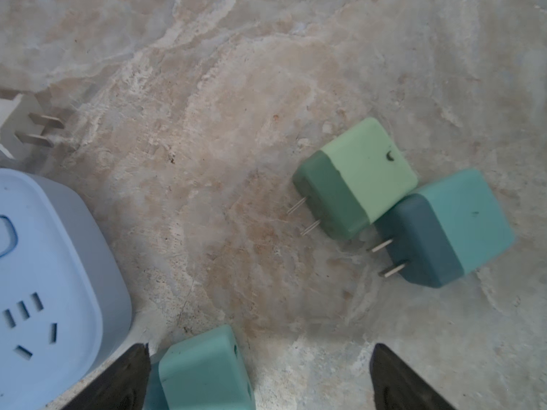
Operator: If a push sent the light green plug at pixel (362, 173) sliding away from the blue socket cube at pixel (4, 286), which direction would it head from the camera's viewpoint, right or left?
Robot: right
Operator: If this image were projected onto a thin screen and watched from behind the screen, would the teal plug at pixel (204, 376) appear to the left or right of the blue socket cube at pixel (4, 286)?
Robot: left
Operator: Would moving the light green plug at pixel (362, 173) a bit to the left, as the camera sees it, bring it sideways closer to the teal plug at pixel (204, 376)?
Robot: yes
